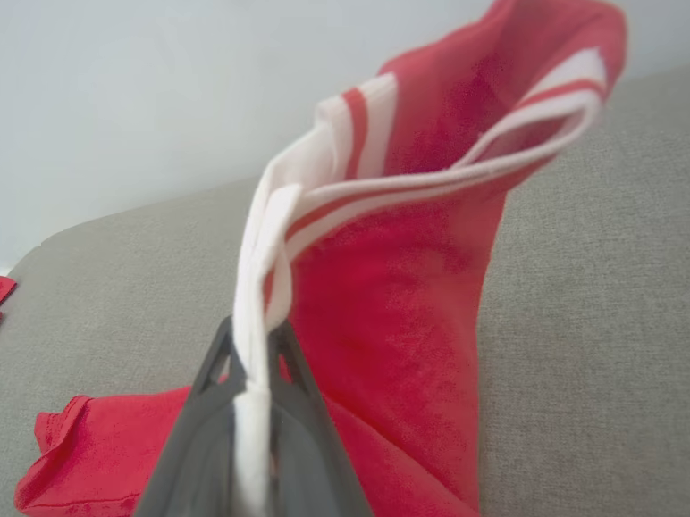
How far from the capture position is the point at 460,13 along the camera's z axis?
0.443m

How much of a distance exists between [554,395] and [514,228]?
9.9 centimetres

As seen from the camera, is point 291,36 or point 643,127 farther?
point 291,36

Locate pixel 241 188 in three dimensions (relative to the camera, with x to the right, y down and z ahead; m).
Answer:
(-0.099, -0.067, 0.415)

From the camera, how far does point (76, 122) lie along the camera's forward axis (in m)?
0.614

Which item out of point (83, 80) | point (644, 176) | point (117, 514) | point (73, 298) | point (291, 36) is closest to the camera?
point (117, 514)

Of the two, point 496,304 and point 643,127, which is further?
point 643,127

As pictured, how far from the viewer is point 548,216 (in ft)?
0.852

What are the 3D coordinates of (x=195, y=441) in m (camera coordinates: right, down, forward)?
(-0.023, 0.028, 0.064)

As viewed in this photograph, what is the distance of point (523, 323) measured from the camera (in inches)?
8.72

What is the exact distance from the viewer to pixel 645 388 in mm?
187

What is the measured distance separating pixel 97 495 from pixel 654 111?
1.277 ft

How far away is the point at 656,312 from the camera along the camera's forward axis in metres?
0.206

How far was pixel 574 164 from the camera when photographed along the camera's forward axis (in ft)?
0.920

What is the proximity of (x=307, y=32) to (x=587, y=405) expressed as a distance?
437 mm

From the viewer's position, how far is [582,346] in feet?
0.678

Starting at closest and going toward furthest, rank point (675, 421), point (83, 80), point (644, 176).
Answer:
point (675, 421), point (644, 176), point (83, 80)

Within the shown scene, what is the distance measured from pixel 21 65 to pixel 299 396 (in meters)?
0.715

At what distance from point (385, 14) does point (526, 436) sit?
41.2cm

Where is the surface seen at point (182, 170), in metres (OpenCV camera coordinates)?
(-0.247, -0.137, 0.648)

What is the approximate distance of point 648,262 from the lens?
0.222 m

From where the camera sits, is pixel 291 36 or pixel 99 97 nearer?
pixel 291 36

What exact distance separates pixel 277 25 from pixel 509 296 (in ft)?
1.287
